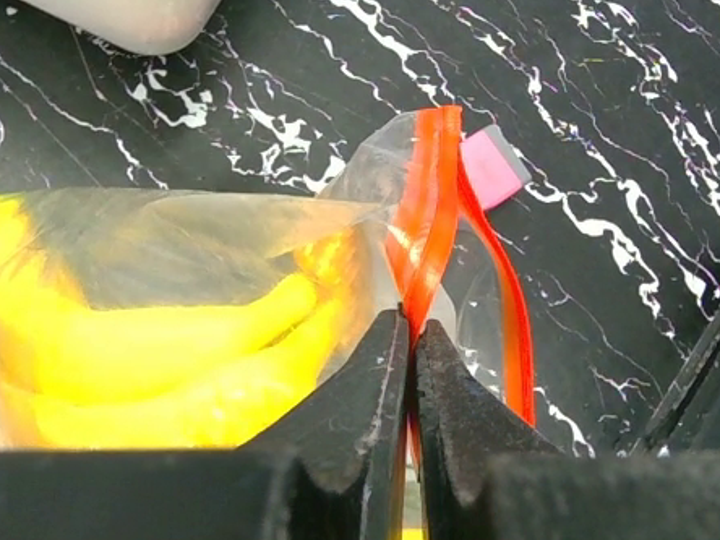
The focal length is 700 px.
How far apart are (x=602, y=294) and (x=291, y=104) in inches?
8.85

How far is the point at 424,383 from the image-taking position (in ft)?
0.352

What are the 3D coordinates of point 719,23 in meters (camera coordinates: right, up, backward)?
(0.296, 0.203, -0.545)

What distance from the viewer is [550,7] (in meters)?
0.488

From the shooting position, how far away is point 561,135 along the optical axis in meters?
0.460

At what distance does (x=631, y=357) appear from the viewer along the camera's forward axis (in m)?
0.430

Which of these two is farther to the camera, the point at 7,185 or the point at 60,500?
the point at 7,185

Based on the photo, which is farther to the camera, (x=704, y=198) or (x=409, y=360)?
(x=704, y=198)

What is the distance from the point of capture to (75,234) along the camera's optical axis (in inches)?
13.21

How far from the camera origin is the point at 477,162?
1.333 feet

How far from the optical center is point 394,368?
0.368 ft

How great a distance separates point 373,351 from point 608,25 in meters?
0.466

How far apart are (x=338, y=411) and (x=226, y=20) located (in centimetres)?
35.6

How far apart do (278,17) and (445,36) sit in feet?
0.360

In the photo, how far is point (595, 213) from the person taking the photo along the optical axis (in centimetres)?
45.2

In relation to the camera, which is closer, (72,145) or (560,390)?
(72,145)

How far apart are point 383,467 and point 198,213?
28.8 cm

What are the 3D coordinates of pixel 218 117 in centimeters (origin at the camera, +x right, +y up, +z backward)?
(-7.6, 8.3, -38.6)

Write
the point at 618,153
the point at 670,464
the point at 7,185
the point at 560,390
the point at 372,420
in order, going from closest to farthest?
the point at 670,464
the point at 372,420
the point at 7,185
the point at 560,390
the point at 618,153

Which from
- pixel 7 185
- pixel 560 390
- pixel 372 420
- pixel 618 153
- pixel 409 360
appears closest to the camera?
pixel 372 420

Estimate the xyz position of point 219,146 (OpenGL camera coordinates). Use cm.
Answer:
(-7.4, 6.6, -38.2)

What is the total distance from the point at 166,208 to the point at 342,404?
27.4cm

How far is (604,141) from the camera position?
47.0 centimetres
